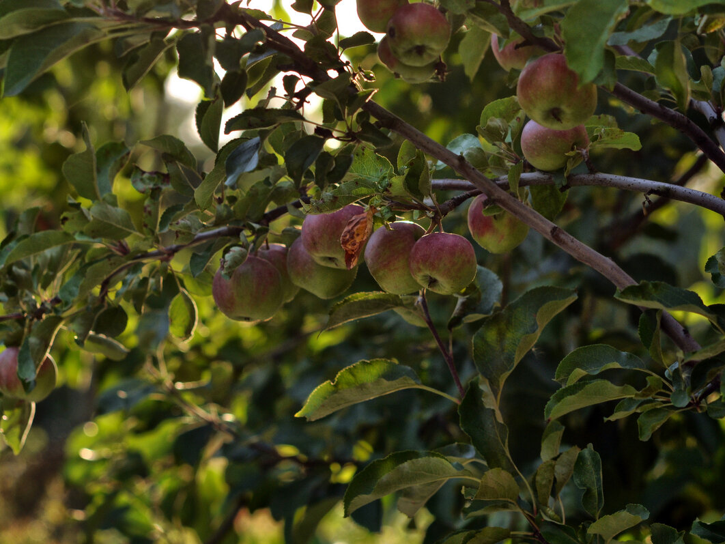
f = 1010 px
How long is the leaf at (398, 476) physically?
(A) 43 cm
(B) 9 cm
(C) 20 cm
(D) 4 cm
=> (B)
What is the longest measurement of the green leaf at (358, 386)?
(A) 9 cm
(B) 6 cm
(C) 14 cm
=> (A)
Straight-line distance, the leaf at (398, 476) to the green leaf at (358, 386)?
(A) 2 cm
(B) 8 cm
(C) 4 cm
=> (B)
